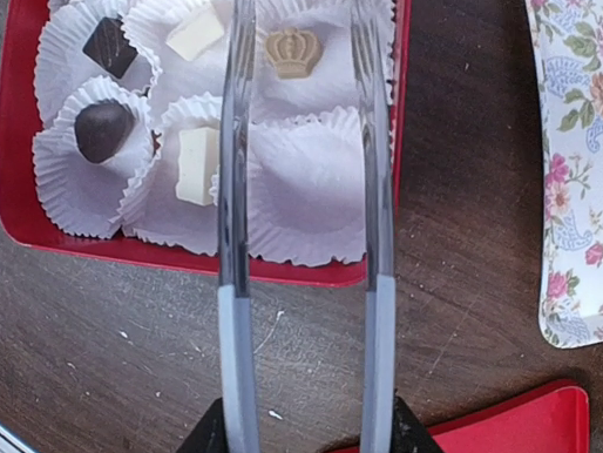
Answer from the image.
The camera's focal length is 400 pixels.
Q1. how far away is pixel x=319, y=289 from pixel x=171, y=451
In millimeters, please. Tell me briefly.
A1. A straight line from pixel x=171, y=451 to pixel x=319, y=289 would be 165 millimetres long.

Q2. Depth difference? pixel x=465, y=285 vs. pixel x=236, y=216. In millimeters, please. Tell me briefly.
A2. The depth of pixel x=465, y=285 exceeds that of pixel x=236, y=216 by 112 millimetres.

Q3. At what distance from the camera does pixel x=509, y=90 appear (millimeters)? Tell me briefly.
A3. From where the picture was taken, pixel x=509, y=90 is about 175 millimetres away.

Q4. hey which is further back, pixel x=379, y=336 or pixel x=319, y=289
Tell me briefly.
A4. Of pixel x=379, y=336 and pixel x=319, y=289, the one sitting further away is pixel x=319, y=289.

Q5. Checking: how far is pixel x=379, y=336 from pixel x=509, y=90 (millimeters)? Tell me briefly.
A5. From pixel x=379, y=336 to pixel x=509, y=90 it is 160 millimetres.

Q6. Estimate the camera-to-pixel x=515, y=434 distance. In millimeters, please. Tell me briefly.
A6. Pixel x=515, y=434 sits 208 millimetres from the camera.

